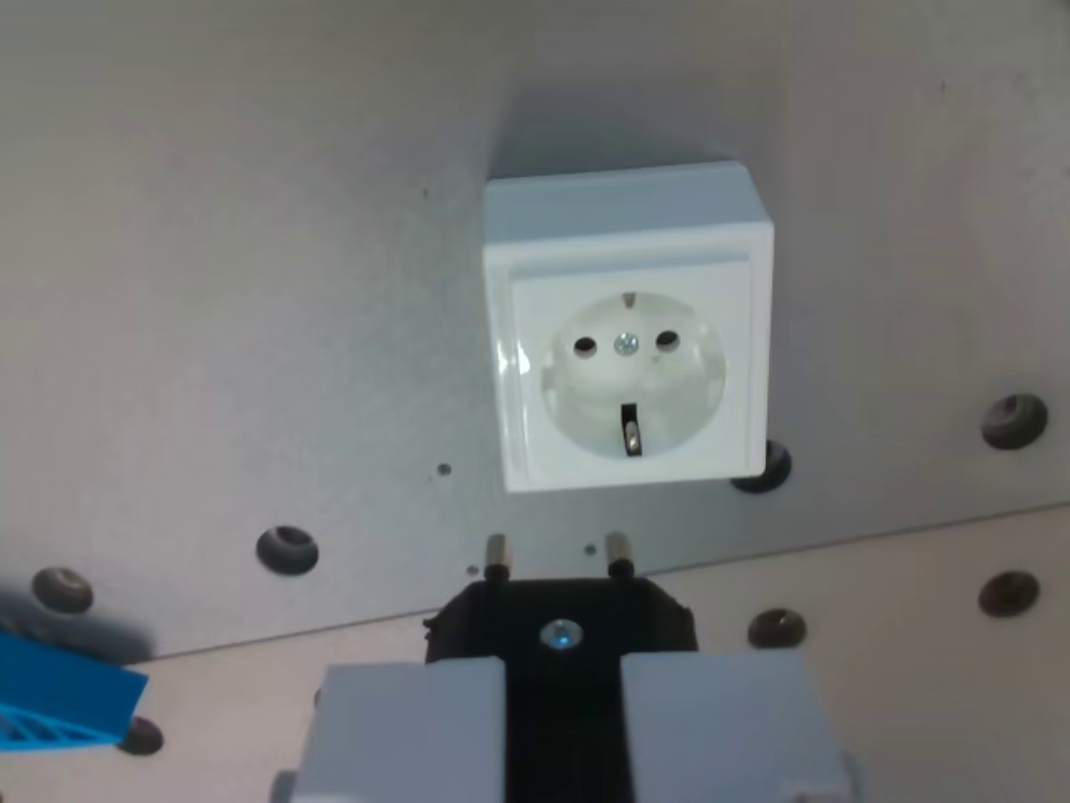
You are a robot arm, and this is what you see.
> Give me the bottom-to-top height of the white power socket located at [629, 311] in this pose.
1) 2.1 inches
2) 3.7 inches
1
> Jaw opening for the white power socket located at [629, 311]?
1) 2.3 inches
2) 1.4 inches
1
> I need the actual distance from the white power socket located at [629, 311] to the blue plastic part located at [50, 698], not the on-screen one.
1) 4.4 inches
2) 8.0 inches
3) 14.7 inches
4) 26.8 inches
2
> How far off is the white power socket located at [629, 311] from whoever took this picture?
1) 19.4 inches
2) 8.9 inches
2
